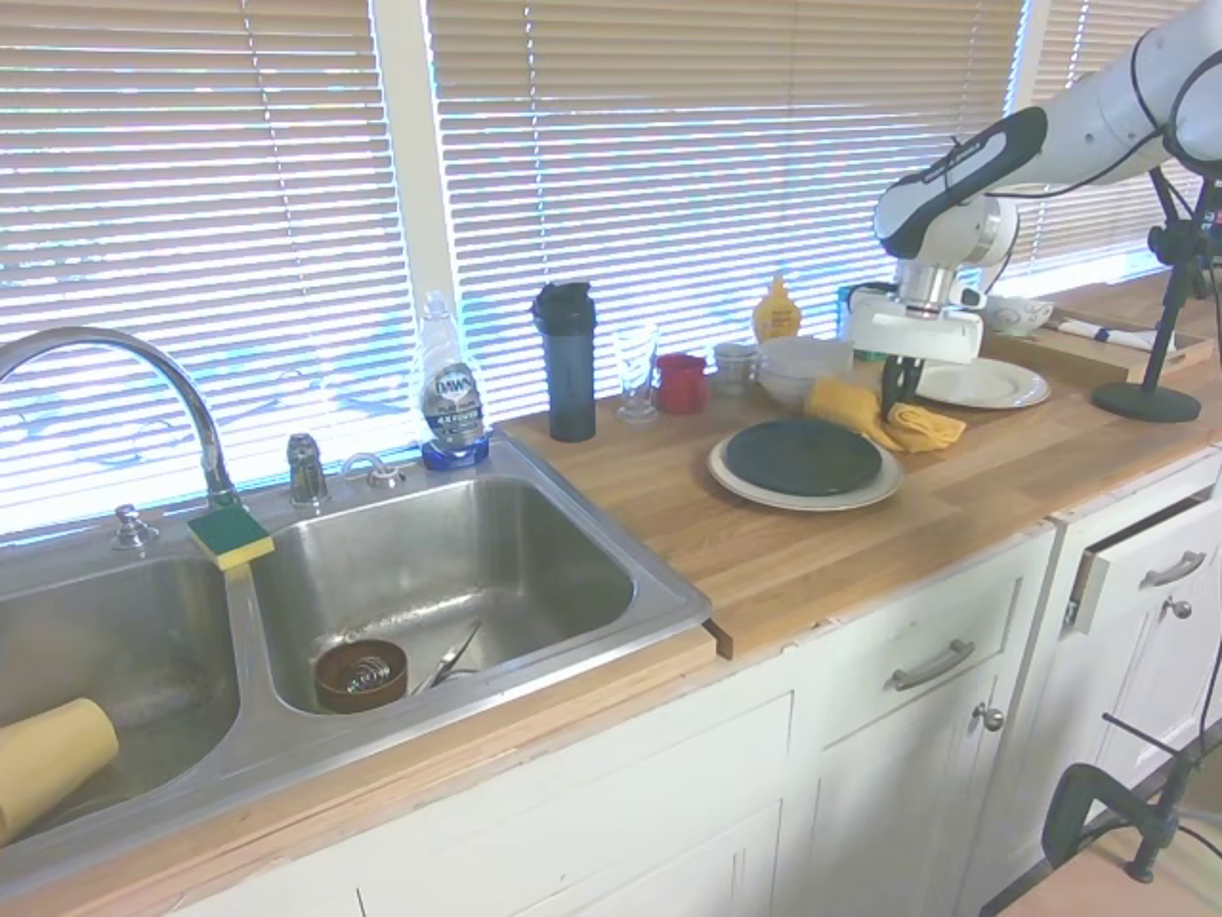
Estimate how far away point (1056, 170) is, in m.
0.77
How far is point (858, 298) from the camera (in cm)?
106.2
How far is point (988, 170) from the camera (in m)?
0.80
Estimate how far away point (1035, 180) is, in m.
0.79
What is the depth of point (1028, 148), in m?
0.76
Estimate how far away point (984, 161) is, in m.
0.81
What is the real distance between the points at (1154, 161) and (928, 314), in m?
0.35
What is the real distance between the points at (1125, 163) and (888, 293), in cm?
35.8
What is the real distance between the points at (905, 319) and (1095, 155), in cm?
35.0
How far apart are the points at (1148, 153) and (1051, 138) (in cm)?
8.5
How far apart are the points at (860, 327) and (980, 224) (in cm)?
20.0
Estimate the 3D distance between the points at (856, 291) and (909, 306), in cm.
7.6
